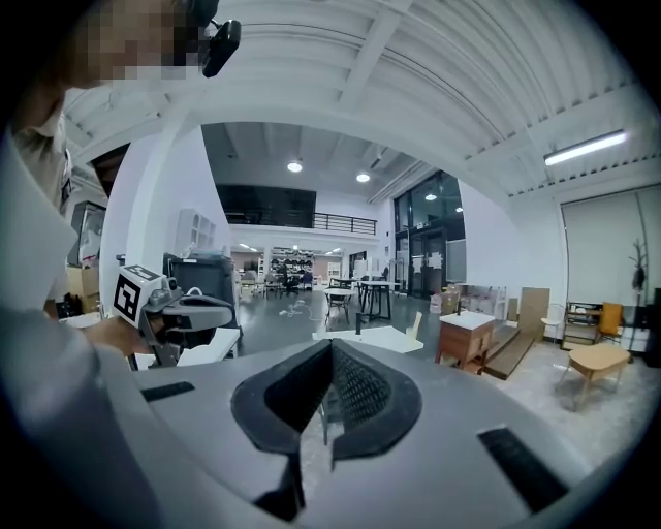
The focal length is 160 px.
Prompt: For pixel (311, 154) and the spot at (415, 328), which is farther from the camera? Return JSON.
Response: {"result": "pixel (311, 154)"}

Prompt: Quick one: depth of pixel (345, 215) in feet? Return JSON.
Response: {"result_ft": 25.3}

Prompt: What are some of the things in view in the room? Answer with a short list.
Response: Tables, chairs, a railing, ceiling lights, a person

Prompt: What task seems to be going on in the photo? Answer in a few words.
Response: Someone holding a gripper device, perhaps recording a demonstration

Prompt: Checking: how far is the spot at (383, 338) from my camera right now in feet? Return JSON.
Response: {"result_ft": 3.6}

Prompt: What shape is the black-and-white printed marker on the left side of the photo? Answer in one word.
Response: Square

